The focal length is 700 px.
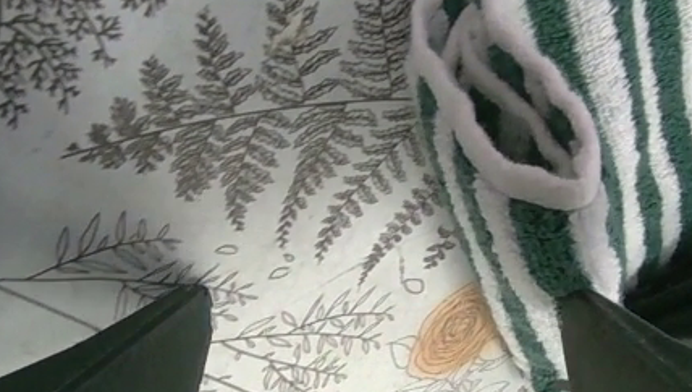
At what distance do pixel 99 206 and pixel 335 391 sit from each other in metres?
0.099

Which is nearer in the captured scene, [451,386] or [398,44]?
[398,44]

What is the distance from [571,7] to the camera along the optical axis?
0.141 m

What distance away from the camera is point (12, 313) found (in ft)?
0.431

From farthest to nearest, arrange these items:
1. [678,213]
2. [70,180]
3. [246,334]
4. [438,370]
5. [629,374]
1. [438,370]
2. [678,213]
3. [246,334]
4. [70,180]
5. [629,374]

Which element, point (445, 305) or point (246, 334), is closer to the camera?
point (246, 334)

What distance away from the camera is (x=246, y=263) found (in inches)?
6.11

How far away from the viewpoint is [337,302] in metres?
0.179

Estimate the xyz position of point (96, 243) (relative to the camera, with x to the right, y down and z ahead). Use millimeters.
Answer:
(-46, 9, 132)

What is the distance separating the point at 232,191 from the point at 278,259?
25mm

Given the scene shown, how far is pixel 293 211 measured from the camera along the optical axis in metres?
0.154

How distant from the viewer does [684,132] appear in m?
0.179

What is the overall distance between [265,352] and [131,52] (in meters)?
0.087

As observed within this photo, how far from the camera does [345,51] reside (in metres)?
0.138

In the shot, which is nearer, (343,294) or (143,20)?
(143,20)

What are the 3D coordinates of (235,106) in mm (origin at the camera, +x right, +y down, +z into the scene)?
(-20, -17, 132)

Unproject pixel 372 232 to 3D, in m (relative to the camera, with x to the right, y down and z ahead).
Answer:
(0.007, 0.009, 0.171)

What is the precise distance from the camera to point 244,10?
12.2cm

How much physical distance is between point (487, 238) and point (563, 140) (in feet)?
0.120

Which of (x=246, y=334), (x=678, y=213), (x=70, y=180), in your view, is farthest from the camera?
(x=678, y=213)

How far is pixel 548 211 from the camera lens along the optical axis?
16.1cm

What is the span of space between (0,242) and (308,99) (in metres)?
0.061

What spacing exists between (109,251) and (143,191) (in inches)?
0.54
